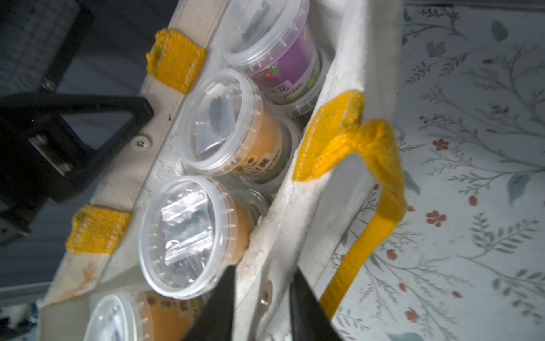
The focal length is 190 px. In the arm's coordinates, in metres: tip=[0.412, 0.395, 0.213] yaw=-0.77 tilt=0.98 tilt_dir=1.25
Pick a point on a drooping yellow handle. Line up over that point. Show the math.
Drooping yellow handle: pixel (337, 136)
Where the gripper would land: (347, 261)
Error right in the picture ≈ 0.045 m (as if seen from straight overhead; perspective puts the point's pixel left of the landing spot)
Error up in the picture ≈ 0.048 m
Picture right, in the arm's axes = (cos(yaw), sin(yaw)) = (cos(-0.77), sin(-0.77)) = (0.718, -0.696)
Picture up, in the arm's axes = (-sin(yaw), cos(yaw)) = (0.696, 0.718)
Move = error right · picture right + error up · picture up = 0.045 · (0.718, -0.696) + 0.048 · (0.696, 0.718) = (0.066, 0.003) m
Goal = tip + move = (0.412, 0.395) + (0.066, 0.003) = (0.478, 0.398) m
Distance to move = √(0.066² + 0.003²) = 0.066 m
Lined up already (within 0.02 m)? 0.066 ≥ 0.02, so no
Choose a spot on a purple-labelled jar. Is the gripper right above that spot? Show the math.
Purple-labelled jar: pixel (265, 41)
Where the gripper would land: (347, 261)
Error right in the picture ≈ 0.011 m (as if seen from straight overhead; perspective puts the point's pixel left of the landing spot)
Error up in the picture ≈ 0.126 m
Picture right, in the arm's axes = (cos(yaw), sin(yaw)) = (cos(-0.77), sin(-0.77)) = (0.718, -0.696)
Picture up, in the arm's axes = (-sin(yaw), cos(yaw)) = (0.696, 0.718)
Move = error right · picture right + error up · picture up = 0.011 · (0.718, -0.696) + 0.126 · (0.696, 0.718) = (0.096, 0.083) m
Goal = tip + move = (0.412, 0.395) + (0.096, 0.083) = (0.508, 0.478) m
Distance to move = √(0.096² + 0.083²) = 0.127 m
Lined up (within 0.02 m)? 0.127 ≥ 0.02, so no
